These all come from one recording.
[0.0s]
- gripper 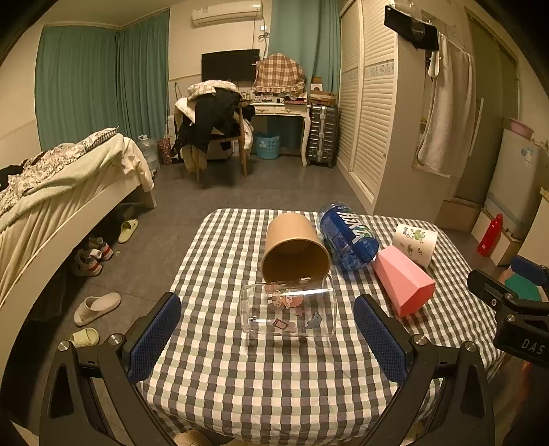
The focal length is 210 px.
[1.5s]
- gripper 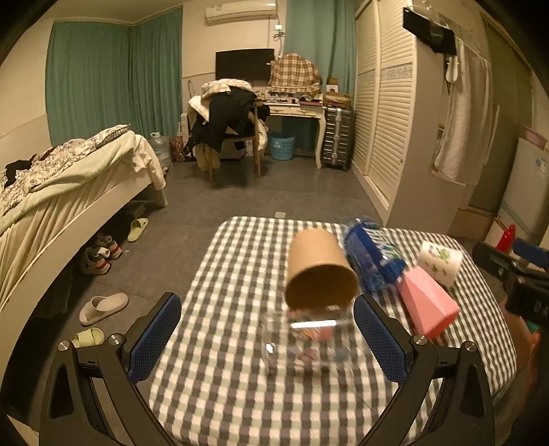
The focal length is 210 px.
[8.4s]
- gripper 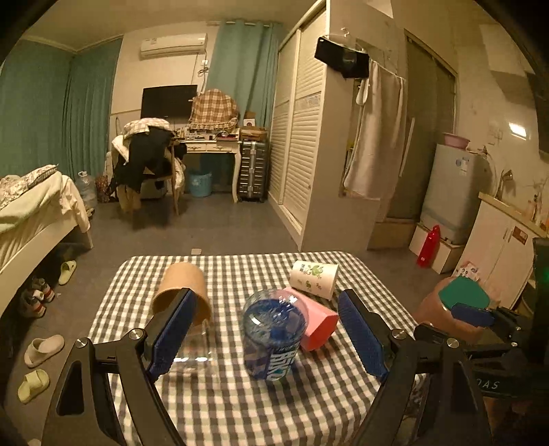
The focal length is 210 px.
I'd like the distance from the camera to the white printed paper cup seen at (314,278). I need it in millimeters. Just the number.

360

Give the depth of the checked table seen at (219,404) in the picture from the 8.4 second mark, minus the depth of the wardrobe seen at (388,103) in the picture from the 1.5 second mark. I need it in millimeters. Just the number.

-1041

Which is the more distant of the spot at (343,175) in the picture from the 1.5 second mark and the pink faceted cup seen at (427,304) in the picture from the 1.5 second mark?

spot at (343,175) in the picture from the 1.5 second mark

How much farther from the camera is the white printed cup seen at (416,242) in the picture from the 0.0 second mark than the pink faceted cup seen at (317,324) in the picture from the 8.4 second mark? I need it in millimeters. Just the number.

45

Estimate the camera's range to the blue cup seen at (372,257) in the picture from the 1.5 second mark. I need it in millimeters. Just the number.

260

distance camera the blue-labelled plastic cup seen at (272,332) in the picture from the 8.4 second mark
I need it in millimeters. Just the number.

188

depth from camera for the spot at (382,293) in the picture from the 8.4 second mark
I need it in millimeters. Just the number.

402

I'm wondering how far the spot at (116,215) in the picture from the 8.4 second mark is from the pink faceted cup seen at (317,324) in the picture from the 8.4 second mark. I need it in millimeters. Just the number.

2281

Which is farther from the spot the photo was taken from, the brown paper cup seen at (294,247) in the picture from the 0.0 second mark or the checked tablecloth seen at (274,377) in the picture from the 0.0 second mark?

brown paper cup

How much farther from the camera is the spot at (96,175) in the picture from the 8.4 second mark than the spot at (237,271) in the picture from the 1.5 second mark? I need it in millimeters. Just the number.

2000

